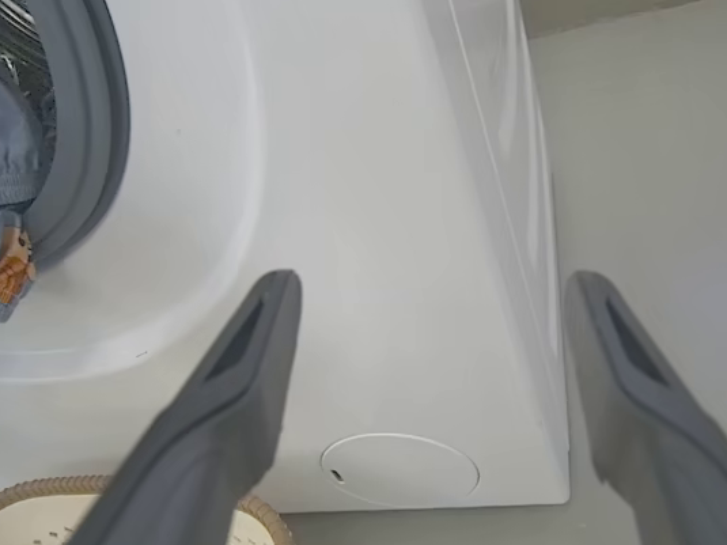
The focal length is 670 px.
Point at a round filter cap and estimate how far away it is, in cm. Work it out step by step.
Position in the image: (398, 469)
Edge pixels: (324, 471), (479, 471)
Apparent size = 479 - 324 = 155 px
True size ~ 10.3 cm
Distance from the camera = focal length * true size / apparent size = 670 * 10.3 / 155 = 44.5 cm
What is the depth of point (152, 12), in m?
0.261
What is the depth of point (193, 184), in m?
0.315
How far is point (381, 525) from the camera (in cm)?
48.7
